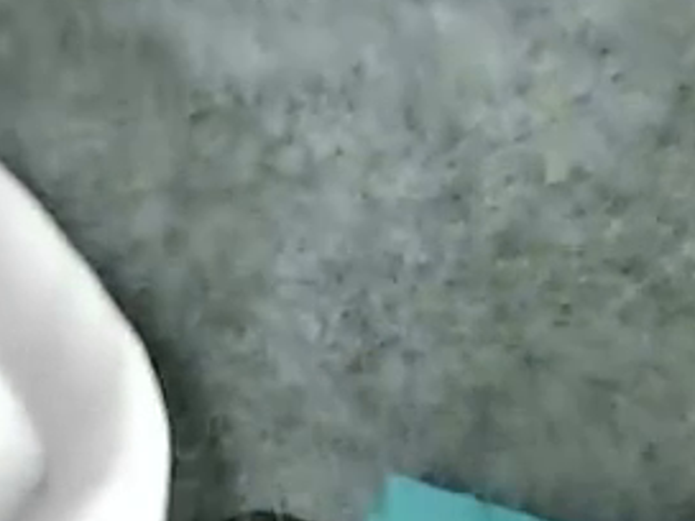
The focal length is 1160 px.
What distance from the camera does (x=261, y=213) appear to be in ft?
0.430

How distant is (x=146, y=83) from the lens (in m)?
0.128

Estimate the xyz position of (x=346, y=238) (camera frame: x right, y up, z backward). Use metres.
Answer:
(0.000, 0.002, -0.132)

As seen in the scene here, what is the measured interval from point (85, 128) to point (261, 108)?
0.019m

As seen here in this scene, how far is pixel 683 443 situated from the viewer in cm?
14.0

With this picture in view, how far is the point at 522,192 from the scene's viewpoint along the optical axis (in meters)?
0.132

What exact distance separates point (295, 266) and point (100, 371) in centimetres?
2.7

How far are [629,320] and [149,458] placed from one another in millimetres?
58

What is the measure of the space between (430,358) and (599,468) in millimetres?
25

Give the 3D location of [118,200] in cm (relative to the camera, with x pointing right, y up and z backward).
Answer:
(-2.6, 0.7, -13.0)

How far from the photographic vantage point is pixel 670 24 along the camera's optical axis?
0.425 feet

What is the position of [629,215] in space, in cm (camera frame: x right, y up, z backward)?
(3.2, 0.5, -13.4)

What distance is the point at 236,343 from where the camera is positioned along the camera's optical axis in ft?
0.440

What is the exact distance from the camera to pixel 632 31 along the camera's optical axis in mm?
130

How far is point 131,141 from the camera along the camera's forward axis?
0.423 feet

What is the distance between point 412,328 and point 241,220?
0.077 ft

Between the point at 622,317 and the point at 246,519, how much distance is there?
4.9 centimetres

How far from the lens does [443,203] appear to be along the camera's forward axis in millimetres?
132
